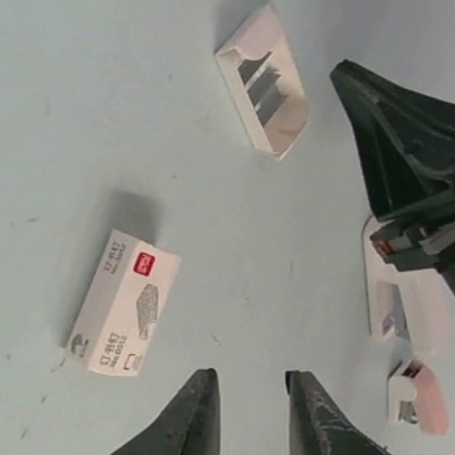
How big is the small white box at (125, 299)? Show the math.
Actual size ≈ 5.4 cm
Edges: (98, 371), (148, 243)
Size in pixels = √((148 − 98)² + (371 − 243)²) = 137 px
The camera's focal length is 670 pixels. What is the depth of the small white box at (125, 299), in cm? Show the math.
Depth = focal length × actual size ÷ size in pixels = 670 × 5.4 ÷ 137 = 26.4 cm
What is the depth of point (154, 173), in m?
0.28
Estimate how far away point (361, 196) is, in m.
0.42
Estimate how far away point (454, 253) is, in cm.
27.3
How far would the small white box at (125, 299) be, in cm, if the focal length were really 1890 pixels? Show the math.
Depth = focal length × actual size ÷ size in pixels = 1890 × 5.4 ÷ 137 = 74.5 cm
